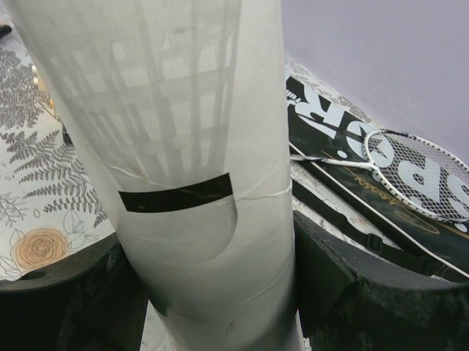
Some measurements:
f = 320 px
Is the gripper to the left of the thin black strap at 424,266 in the image?

Yes

How far does the TCP still need to travel forward to reach the level of the thin black strap at 424,266 in inches?

3.3

